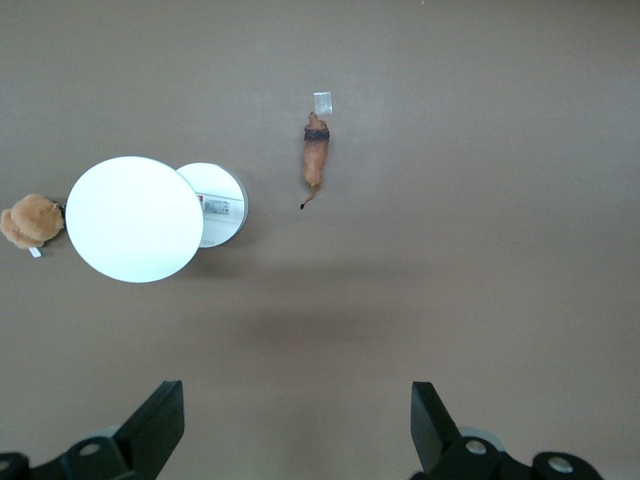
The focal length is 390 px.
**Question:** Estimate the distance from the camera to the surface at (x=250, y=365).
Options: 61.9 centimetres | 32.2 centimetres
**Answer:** 61.9 centimetres

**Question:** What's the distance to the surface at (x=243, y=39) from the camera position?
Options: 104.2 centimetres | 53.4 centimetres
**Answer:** 53.4 centimetres

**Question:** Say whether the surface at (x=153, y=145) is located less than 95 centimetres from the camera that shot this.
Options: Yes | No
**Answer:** Yes

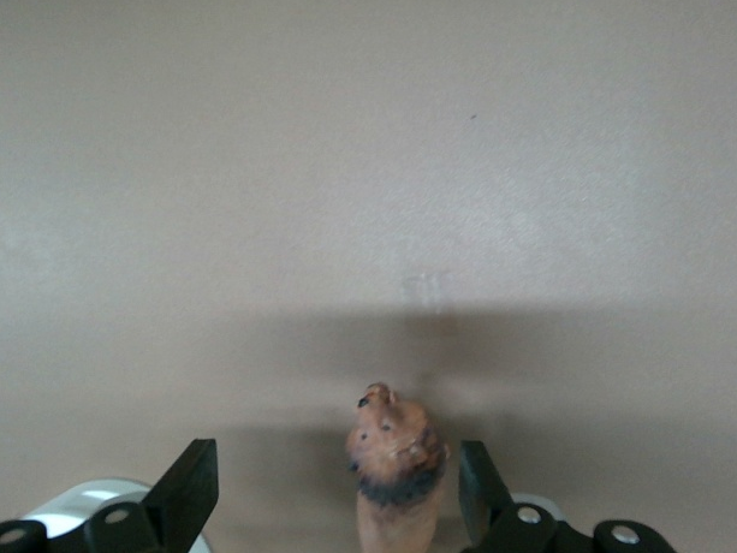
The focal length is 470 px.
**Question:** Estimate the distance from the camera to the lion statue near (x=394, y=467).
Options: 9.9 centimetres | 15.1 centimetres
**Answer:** 15.1 centimetres

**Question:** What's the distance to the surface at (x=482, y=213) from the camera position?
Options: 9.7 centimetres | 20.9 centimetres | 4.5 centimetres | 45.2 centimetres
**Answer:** 20.9 centimetres

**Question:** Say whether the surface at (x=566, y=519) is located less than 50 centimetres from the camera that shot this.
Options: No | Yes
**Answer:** Yes

